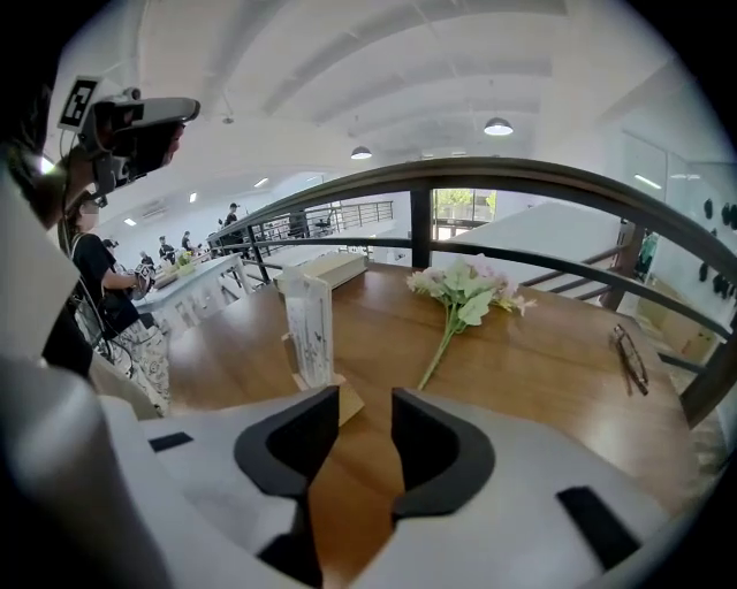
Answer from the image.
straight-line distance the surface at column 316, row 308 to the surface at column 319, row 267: 33.8 centimetres
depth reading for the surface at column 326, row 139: 373.0 centimetres
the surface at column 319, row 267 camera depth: 43.3 centimetres
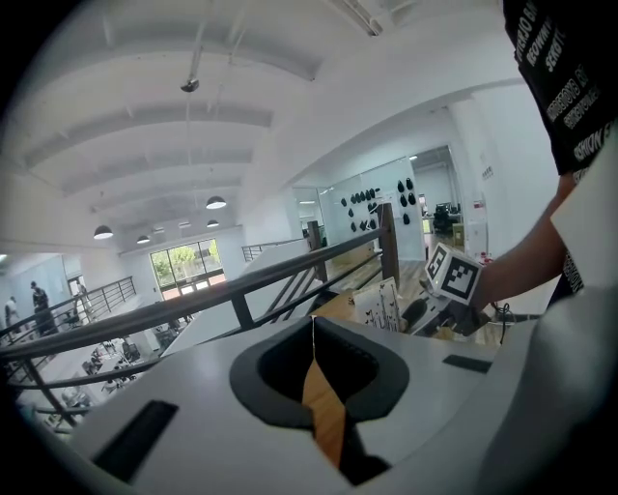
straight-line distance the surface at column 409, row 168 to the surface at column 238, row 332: 380.4 centimetres
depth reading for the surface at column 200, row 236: 470.1 centimetres
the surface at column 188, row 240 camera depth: 445.3 centimetres
